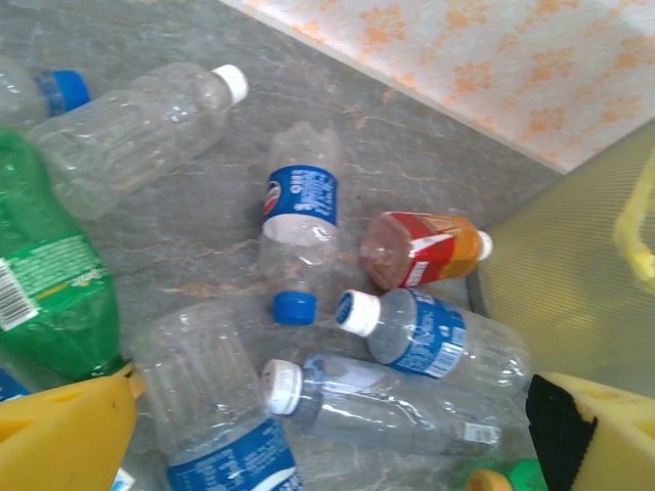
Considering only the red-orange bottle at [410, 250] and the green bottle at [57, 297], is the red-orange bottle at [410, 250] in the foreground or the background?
the background
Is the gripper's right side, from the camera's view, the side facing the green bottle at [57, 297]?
no
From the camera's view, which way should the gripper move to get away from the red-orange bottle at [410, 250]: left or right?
left
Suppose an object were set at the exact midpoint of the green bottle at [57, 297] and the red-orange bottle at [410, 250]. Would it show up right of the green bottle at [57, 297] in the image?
yes
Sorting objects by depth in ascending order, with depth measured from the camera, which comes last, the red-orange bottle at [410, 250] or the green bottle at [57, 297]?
the red-orange bottle
